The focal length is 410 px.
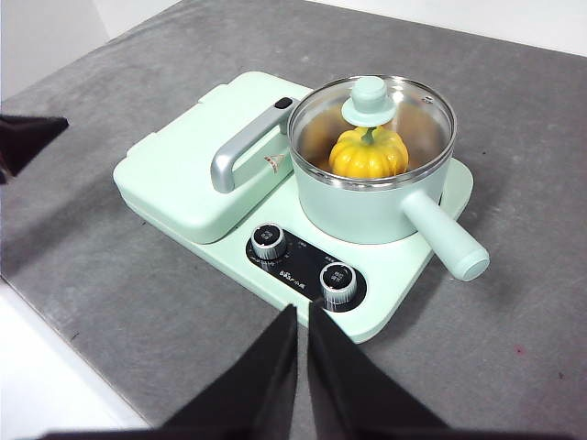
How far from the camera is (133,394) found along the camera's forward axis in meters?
0.398

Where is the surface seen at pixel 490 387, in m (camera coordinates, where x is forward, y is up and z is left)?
(0.367, -0.149, -0.167)

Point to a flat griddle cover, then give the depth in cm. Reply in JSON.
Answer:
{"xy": [197, 165], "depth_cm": 46.5}

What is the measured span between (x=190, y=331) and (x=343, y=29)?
0.656 meters

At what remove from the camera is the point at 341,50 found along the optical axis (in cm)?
76.7

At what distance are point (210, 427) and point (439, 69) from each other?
0.729 metres

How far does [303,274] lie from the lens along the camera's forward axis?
395 mm

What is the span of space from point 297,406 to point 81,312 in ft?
0.873

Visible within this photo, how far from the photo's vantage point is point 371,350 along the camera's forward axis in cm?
40.0

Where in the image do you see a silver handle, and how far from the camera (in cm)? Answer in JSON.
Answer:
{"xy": [240, 151], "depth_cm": 42.4}

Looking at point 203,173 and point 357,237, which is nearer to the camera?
point 357,237

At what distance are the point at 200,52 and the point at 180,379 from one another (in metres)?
0.645

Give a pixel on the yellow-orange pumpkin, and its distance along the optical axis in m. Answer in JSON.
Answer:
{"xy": [369, 154], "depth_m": 0.422}

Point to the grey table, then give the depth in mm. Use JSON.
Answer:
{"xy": [514, 303], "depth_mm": 415}

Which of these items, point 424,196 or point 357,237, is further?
point 357,237

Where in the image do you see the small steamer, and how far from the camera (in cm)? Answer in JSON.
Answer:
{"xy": [385, 206], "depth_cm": 36.8}

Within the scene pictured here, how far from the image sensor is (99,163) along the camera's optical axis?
2.071 ft

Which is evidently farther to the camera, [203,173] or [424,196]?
[203,173]

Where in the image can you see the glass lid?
[371,120]

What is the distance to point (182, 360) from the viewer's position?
0.415 meters

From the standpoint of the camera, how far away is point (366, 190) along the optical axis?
1.161 feet

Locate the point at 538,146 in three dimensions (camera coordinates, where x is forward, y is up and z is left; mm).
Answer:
(551, 96, -315)

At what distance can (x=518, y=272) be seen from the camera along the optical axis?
43.6cm
